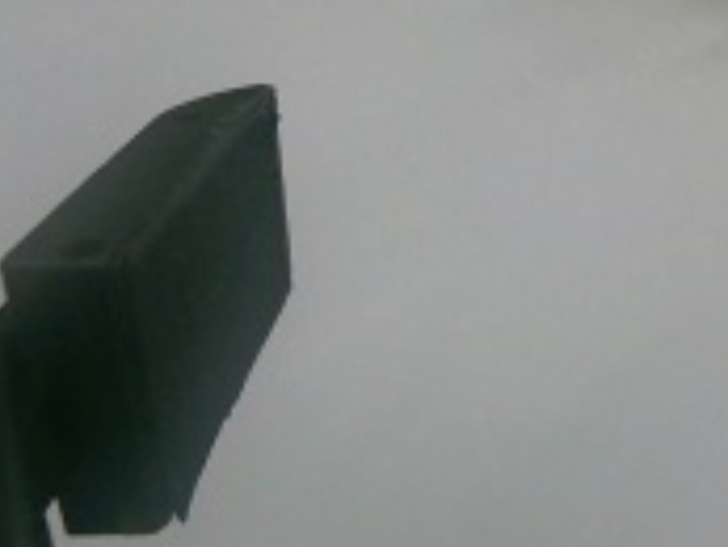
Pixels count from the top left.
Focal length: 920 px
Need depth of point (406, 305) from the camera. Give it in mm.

Close to 250mm.

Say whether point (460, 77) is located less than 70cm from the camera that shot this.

Yes

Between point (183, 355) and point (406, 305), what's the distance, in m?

Best guess: 0.167m.

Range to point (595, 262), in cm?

Around 26.2cm.

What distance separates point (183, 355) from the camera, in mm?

I'd say 86mm.

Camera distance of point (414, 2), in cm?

Its depth is about 35.5cm.

